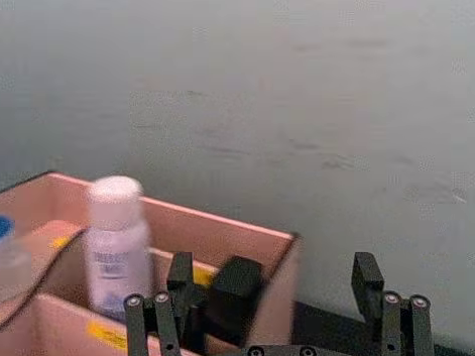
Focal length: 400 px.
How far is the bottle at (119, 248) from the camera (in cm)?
27.5
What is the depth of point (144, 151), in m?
0.482
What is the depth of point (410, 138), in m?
0.366
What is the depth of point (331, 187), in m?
0.408
